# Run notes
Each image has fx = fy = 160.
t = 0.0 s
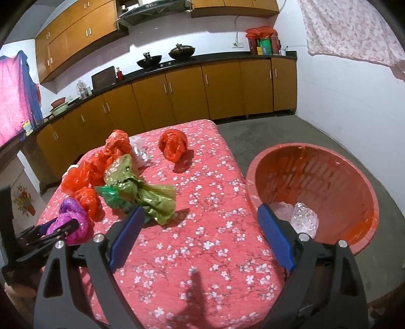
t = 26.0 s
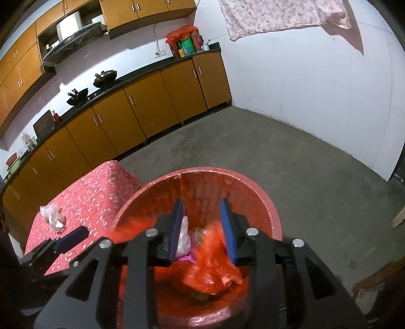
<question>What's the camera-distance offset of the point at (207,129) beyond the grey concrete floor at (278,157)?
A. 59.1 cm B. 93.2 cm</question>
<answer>A. 59.1 cm</answer>
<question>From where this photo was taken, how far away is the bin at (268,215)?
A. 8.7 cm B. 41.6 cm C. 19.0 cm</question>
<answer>C. 19.0 cm</answer>
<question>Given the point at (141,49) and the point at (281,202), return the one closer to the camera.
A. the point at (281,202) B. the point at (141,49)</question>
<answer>A. the point at (281,202)</answer>
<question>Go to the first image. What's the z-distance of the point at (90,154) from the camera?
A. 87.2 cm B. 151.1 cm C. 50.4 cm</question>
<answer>C. 50.4 cm</answer>
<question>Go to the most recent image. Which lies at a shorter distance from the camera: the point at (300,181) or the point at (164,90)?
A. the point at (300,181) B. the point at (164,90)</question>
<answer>A. the point at (300,181)</answer>
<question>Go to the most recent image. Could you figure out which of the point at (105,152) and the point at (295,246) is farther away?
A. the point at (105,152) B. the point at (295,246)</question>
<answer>A. the point at (105,152)</answer>
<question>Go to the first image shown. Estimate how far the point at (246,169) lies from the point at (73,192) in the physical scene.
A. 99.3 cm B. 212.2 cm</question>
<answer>A. 99.3 cm</answer>
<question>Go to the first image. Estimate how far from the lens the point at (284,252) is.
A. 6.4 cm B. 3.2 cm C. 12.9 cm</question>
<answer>A. 6.4 cm</answer>
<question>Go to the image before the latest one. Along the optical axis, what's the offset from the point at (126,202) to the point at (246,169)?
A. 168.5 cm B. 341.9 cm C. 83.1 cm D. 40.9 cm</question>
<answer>C. 83.1 cm</answer>
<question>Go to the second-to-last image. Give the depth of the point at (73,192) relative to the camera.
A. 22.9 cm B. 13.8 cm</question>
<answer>A. 22.9 cm</answer>
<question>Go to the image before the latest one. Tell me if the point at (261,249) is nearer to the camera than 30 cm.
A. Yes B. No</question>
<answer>A. Yes</answer>
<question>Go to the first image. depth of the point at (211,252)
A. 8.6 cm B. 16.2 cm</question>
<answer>B. 16.2 cm</answer>
